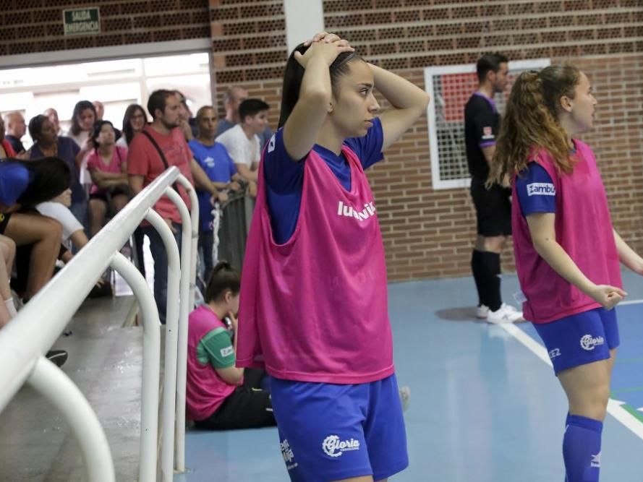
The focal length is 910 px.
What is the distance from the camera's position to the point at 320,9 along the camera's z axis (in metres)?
9.92

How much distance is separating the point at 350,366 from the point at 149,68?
1499 centimetres

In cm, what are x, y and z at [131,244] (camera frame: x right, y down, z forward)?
(-134, 3, 643)

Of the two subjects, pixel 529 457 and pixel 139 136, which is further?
pixel 139 136

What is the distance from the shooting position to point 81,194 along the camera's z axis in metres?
8.50

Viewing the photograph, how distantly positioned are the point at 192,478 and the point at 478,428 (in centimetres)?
146

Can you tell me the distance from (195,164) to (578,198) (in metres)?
4.39

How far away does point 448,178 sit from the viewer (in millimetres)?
10077

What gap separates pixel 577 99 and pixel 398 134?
86cm

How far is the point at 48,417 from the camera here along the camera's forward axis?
3564mm

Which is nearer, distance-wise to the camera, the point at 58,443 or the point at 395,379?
the point at 395,379

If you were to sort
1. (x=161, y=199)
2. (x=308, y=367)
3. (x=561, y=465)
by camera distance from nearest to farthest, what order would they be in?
(x=308, y=367), (x=561, y=465), (x=161, y=199)

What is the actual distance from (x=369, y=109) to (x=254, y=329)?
62 cm

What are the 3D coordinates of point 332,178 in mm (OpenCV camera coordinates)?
(27, -152, 2226)

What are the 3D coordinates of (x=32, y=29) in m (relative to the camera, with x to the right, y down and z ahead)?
(-3.16, -2.31, 10.02)

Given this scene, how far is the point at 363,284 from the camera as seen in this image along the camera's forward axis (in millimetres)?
2251

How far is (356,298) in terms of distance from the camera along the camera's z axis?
2216 mm

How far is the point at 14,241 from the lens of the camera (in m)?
5.19

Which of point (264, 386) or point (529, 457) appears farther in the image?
point (264, 386)

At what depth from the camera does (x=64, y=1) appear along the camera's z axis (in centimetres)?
998

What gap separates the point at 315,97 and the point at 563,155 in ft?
4.42

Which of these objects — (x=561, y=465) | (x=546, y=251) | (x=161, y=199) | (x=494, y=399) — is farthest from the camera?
(x=161, y=199)

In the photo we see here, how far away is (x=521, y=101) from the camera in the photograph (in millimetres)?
3238
